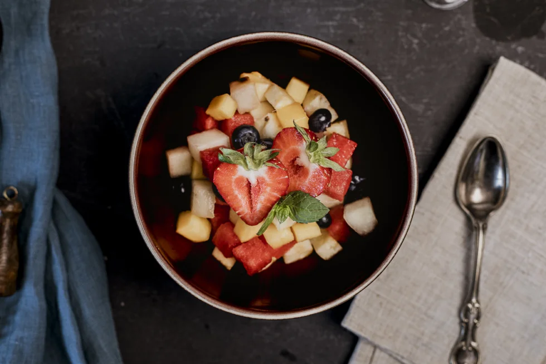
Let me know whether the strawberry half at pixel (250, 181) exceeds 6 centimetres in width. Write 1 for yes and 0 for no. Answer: 0
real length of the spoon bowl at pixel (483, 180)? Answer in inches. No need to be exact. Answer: 2 inches
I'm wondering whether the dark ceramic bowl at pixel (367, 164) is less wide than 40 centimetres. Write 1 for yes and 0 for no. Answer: 1
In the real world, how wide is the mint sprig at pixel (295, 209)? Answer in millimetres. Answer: 16 millimetres
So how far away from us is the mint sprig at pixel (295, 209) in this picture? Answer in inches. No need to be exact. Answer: 15 inches
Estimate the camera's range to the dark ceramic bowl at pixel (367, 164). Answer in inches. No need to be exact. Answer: 17 inches
